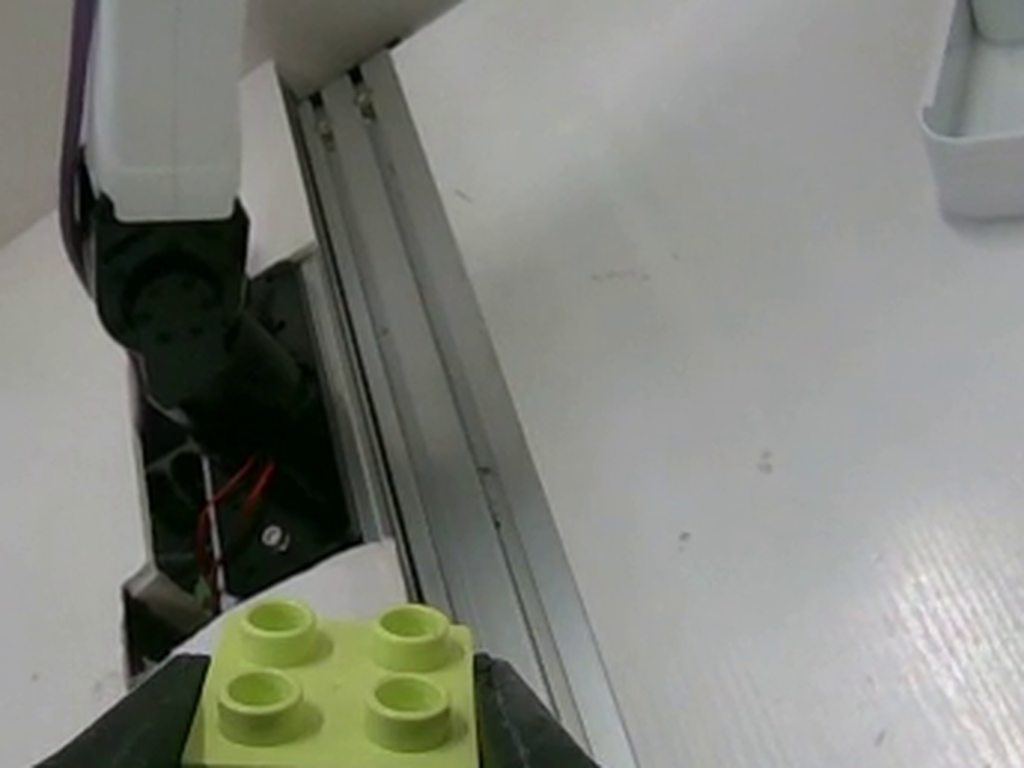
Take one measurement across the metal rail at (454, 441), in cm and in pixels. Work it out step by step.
Actual size ≈ 6.2 cm
Edge pixels: (391, 464), (515, 421)
Apparent size = √((515 − 391)² + (464 − 421)²) = 131 px
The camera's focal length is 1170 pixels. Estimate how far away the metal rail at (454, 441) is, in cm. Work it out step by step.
Depth = focal length × actual size ÷ apparent size = 1170 × 6.2 ÷ 131 = 55.4 cm
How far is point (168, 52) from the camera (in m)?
0.415
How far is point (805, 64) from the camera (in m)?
0.516
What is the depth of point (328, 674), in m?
0.132
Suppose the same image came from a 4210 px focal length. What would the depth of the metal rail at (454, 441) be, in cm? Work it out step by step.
Depth = focal length × actual size ÷ apparent size = 4210 × 6.2 ÷ 131 = 199.3 cm
